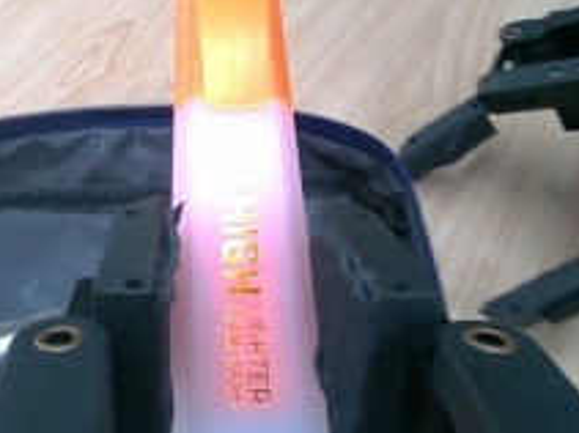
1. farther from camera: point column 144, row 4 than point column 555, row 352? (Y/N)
Y
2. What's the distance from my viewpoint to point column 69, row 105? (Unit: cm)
27.7
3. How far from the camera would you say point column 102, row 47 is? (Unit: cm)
30.4
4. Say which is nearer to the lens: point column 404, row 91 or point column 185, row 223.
point column 185, row 223
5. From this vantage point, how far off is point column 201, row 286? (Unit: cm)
10.4
